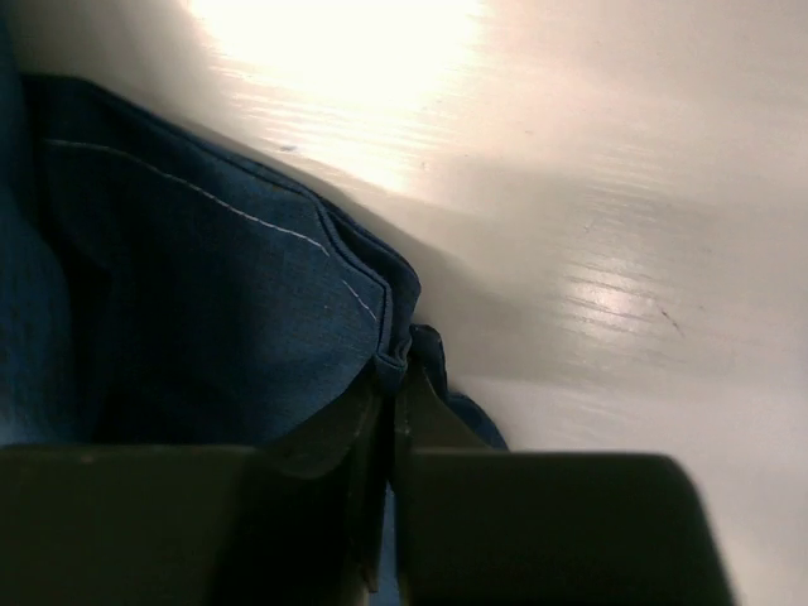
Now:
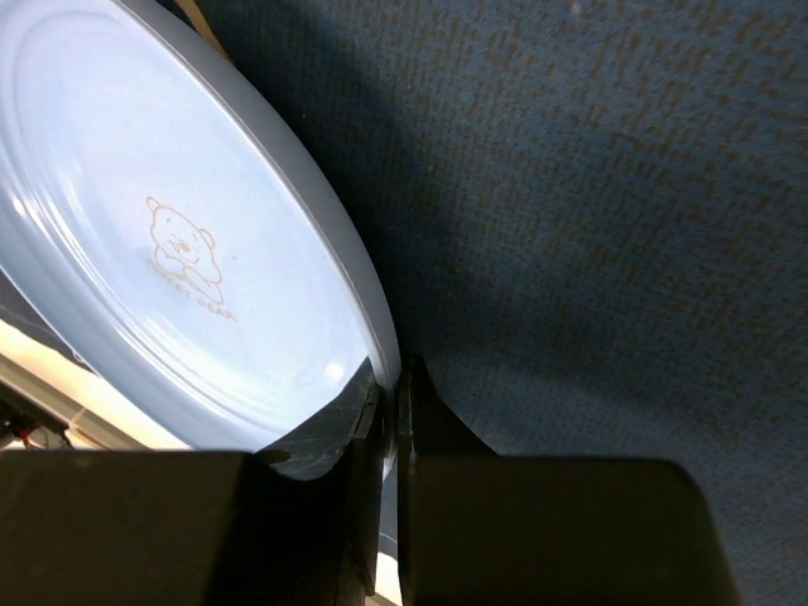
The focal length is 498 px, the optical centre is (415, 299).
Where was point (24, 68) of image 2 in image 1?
out of view
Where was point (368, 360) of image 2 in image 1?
moved
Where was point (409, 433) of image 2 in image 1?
on the gripper
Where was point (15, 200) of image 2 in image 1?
out of view
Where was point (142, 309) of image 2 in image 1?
out of view
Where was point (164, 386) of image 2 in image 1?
out of view
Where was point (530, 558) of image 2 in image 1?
on the gripper
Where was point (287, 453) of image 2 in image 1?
on the gripper
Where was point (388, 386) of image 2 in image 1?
on the gripper
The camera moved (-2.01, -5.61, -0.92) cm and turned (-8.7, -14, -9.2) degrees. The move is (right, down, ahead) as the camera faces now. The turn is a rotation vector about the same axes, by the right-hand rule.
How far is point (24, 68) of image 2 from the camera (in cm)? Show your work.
Same point in image 1: out of view, so can't triangulate
Estimated depth ≈ 14.5 cm
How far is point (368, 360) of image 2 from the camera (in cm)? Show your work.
Same point in image 1: it moved, so can't triangulate
Estimated depth ≈ 12.9 cm
